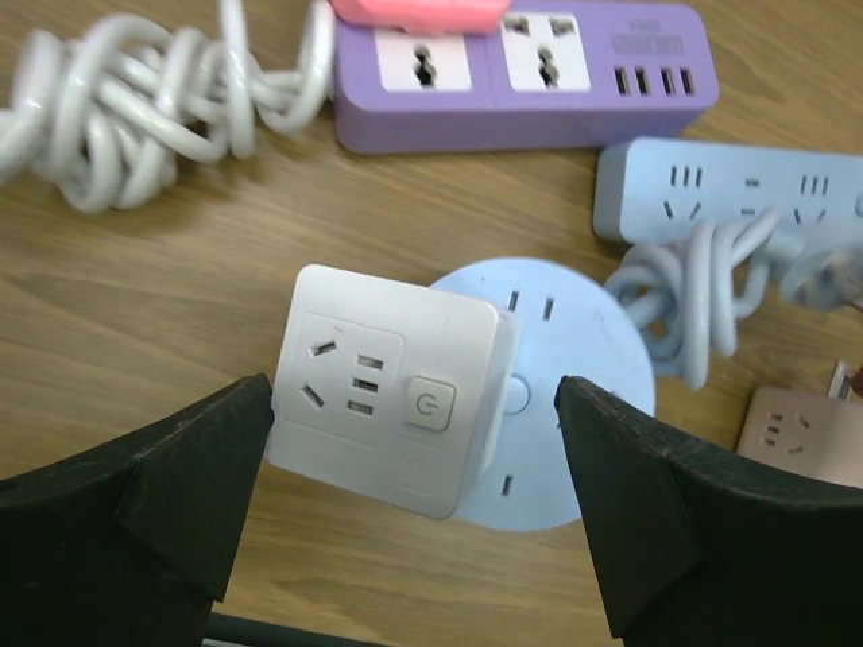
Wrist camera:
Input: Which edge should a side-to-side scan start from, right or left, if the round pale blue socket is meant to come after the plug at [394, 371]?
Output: left
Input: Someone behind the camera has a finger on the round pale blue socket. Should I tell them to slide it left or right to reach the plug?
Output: left
